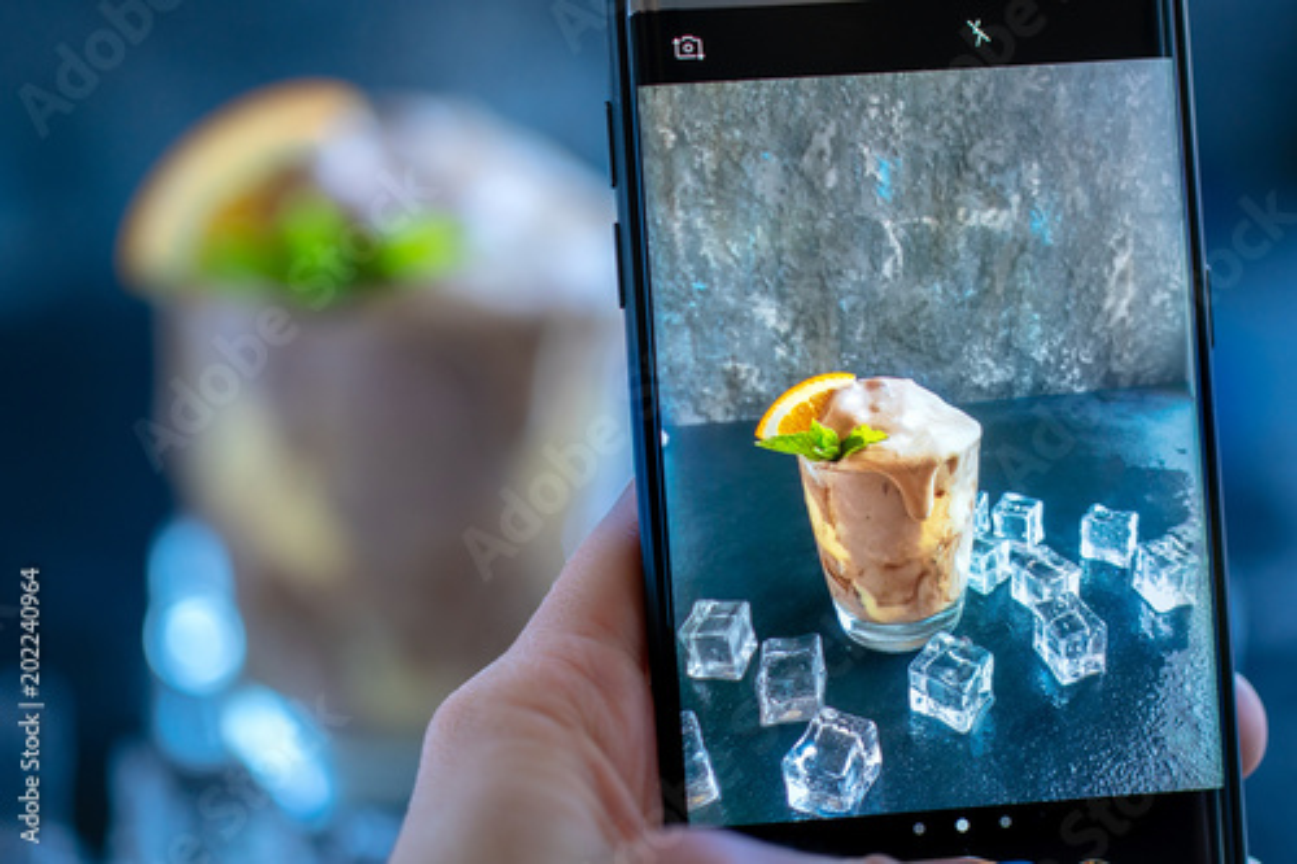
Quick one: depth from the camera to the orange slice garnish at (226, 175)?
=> That's 11.8 inches.
